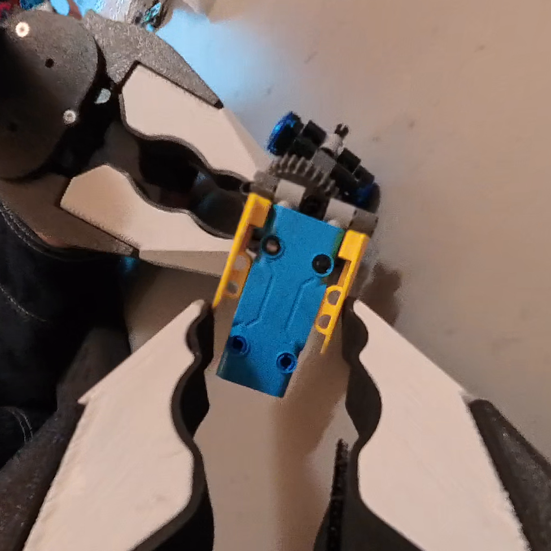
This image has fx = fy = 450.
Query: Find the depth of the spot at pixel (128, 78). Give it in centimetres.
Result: 20.4
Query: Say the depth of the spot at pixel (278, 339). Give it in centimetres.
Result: 13.8
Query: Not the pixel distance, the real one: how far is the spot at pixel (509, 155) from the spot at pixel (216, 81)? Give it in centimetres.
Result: 23.9
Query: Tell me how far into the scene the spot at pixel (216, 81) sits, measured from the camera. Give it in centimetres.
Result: 33.3
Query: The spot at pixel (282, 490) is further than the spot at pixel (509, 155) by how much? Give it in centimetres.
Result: 2.4
